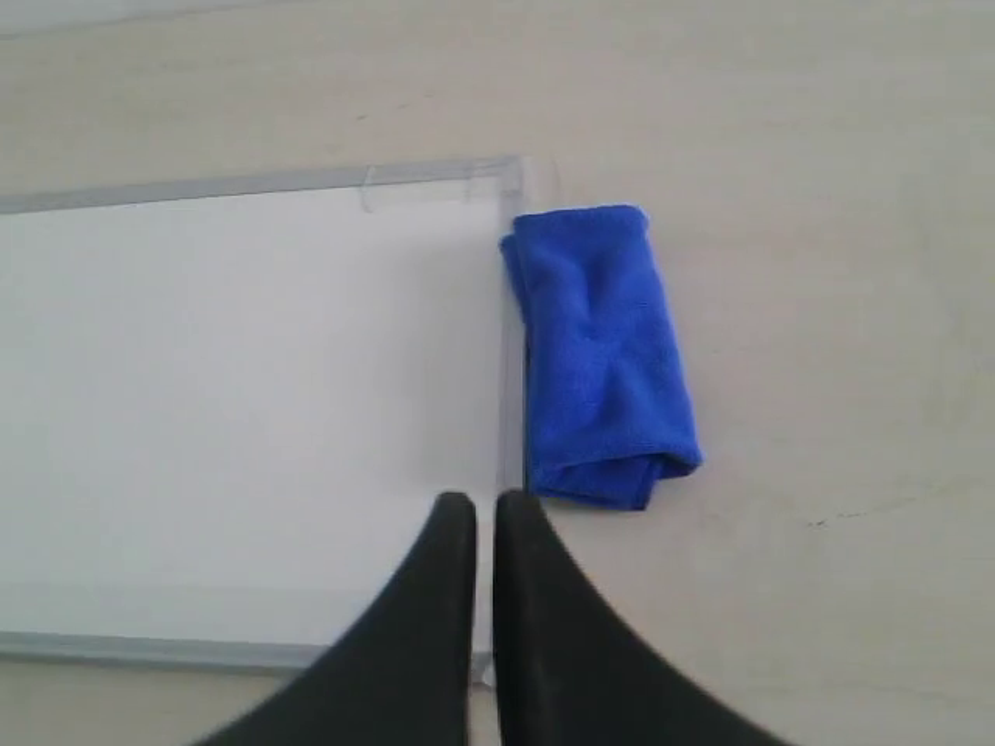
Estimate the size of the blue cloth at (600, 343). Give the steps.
Physical span ≈ 15.6 cm
Endpoints: (586, 209), (619, 508)
Span in pixels = √((619 - 586)² + (508 - 209)²) = 301 px
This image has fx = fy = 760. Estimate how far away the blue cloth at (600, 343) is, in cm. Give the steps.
Distance = focal length × physical span / span in pixels = 760 × 15.6 / 301 = 39.4 cm
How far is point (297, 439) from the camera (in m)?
0.429
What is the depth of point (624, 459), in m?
0.360
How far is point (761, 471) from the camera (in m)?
0.373
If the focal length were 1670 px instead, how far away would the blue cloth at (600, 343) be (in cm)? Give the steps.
Distance = focal length × physical span / span in pixels = 1670 × 15.6 / 301 = 86.6 cm
